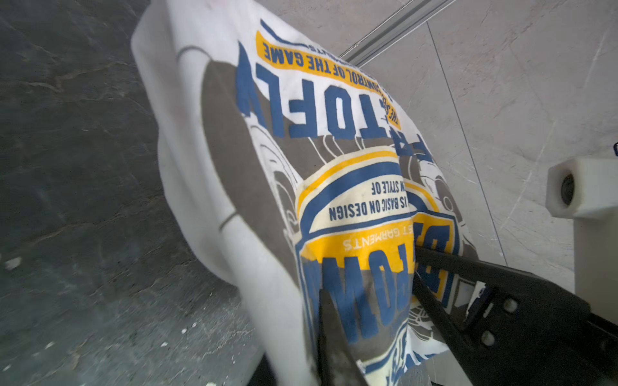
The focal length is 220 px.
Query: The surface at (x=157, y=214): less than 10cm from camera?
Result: no
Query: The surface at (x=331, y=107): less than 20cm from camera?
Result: yes
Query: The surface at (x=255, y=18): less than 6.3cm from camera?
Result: no
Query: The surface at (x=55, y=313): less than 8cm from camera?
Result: no
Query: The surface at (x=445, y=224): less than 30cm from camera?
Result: yes
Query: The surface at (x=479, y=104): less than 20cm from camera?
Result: no
